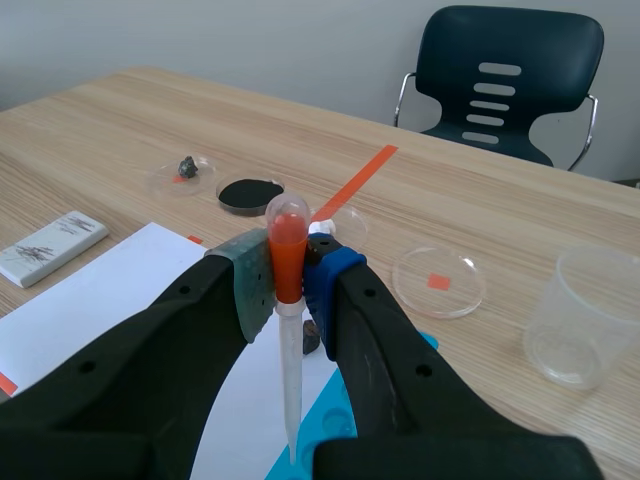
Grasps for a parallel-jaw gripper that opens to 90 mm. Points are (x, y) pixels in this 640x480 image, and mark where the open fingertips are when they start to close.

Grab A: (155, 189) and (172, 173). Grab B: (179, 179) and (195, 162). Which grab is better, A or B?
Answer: B

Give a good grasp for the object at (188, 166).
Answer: [[175, 168], [201, 173]]

